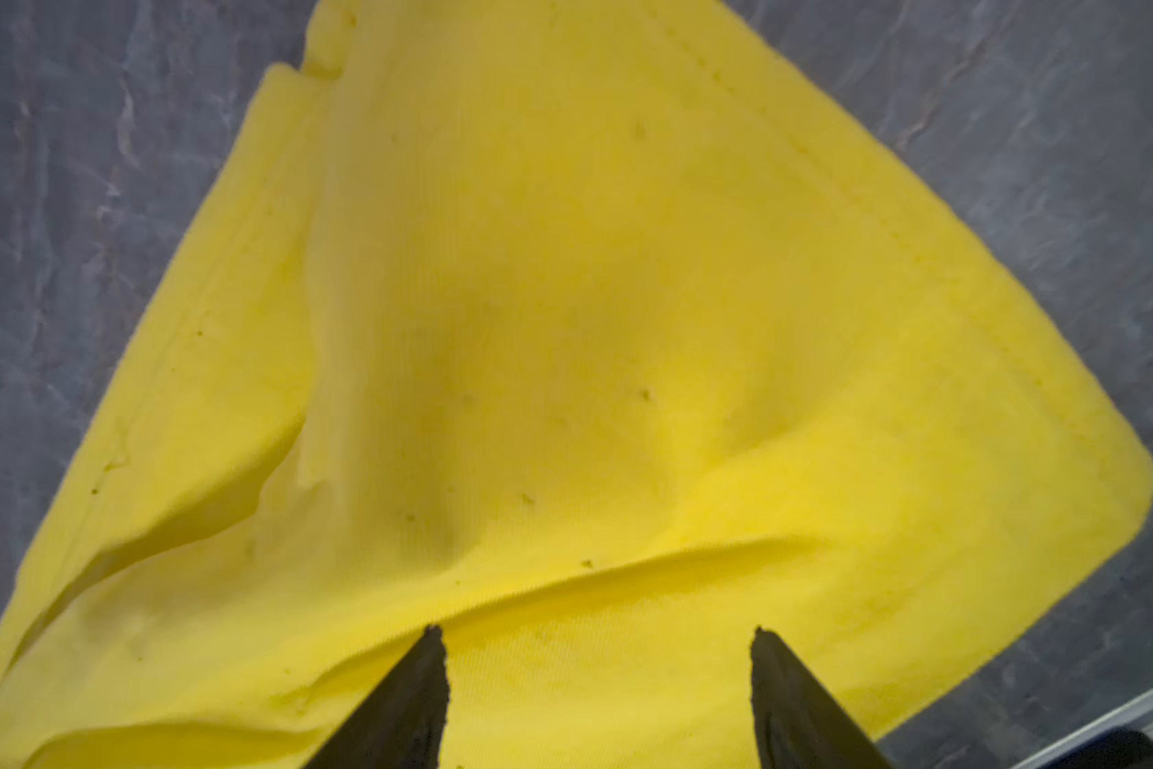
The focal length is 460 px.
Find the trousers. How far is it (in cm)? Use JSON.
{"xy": [575, 354], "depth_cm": 11.7}
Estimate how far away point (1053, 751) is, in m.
0.167
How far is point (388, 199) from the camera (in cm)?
10.4
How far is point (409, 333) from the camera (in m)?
0.110
